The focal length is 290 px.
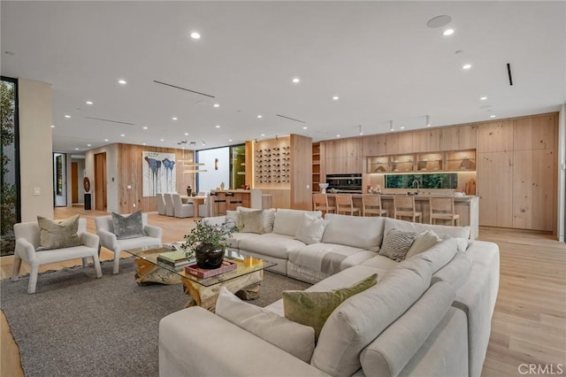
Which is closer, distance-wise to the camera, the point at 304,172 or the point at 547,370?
the point at 547,370

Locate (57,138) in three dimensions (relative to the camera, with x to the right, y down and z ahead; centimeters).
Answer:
(-760, -168, 967)

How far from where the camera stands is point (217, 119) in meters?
7.23

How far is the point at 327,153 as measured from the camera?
11.0 m

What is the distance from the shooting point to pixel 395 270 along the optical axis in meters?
1.55

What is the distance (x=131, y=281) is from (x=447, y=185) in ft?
28.2

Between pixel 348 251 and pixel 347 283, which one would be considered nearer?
pixel 347 283

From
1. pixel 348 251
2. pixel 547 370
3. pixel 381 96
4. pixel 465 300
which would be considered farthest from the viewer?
pixel 381 96

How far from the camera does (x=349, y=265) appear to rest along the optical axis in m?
2.96

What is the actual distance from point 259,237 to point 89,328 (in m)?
2.19

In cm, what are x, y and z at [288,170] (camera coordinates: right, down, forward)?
(19, -61, 963)

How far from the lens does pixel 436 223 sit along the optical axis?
20.9 feet

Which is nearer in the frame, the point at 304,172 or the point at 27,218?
the point at 27,218

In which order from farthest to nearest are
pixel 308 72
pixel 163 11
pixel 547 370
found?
1. pixel 308 72
2. pixel 163 11
3. pixel 547 370

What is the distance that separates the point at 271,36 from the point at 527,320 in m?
3.75

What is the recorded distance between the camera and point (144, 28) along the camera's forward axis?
2.97 metres

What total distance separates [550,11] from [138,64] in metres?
4.60

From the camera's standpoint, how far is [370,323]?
105 cm

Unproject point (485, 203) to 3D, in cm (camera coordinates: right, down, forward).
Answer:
(540, 41, 766)

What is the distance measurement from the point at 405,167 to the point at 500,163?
2545mm

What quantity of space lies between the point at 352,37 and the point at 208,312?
3.08 m

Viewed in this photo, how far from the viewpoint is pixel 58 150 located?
13.1 meters

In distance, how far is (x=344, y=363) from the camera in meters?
1.02
